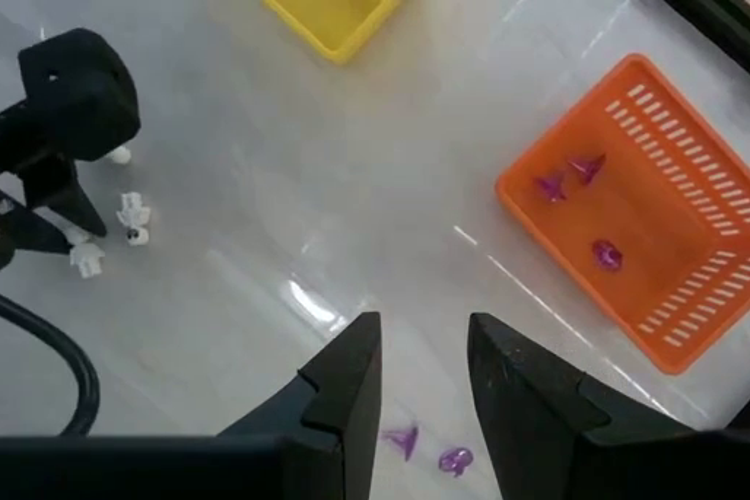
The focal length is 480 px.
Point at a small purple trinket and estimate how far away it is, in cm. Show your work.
Location: (609, 257)
Edges: (594, 242), (619, 267)
Size in pixels = sqrt((619 - 594)^2 + (267 - 242)^2) = 35 px
Physical size: about 2.4 cm
Distance from the camera = focal length * physical size / size in pixels = 480 * 2.4 / 35 = 32.9 cm
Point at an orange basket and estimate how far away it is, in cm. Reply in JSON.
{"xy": [706, 238], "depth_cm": 31.8}
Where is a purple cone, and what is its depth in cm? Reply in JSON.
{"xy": [401, 438], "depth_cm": 32.8}
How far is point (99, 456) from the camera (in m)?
0.034
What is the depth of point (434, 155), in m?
0.320
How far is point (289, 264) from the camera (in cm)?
32.3
